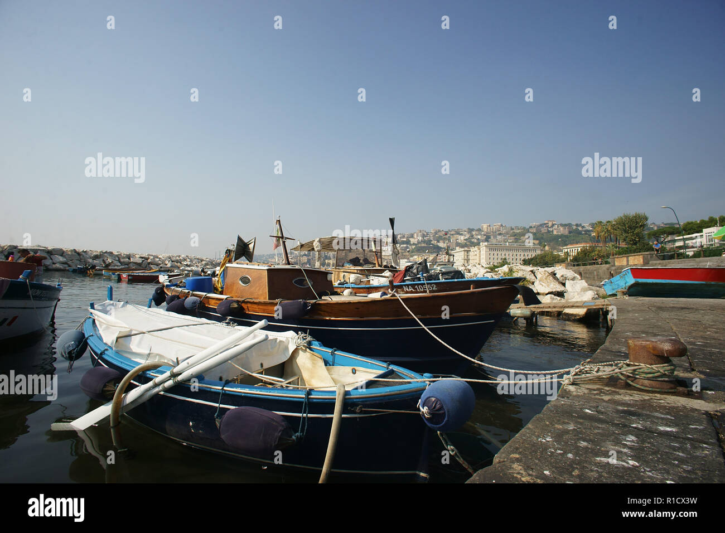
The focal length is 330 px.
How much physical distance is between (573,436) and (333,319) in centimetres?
681

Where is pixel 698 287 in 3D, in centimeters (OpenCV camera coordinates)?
(1504, 96, 1497)

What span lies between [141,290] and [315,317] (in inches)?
1284

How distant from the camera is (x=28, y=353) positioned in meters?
10.4

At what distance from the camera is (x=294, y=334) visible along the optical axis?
20.4 feet

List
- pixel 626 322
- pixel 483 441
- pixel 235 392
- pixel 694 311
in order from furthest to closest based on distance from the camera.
pixel 694 311, pixel 626 322, pixel 483 441, pixel 235 392

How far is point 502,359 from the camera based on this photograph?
11.4m

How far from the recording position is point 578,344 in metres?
13.2

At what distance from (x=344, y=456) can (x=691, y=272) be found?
60.0 feet

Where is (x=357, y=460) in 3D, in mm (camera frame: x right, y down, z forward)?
(-66, 2425, 4172)

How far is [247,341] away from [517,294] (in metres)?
6.30

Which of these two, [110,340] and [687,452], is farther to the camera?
[110,340]

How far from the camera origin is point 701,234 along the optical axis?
52.9 metres

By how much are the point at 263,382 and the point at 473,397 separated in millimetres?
3604

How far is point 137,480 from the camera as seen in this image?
4551 mm

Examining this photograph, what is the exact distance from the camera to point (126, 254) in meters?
79.2

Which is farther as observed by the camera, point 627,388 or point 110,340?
point 110,340

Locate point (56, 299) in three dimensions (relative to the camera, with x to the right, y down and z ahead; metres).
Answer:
(-11.84, 1.26, 12.92)

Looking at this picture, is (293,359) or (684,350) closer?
(684,350)

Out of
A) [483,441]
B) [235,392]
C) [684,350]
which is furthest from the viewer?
[483,441]

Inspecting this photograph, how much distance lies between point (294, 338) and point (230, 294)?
5.59m

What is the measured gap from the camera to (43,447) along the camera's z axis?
5309 millimetres

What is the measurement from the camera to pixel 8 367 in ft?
29.8
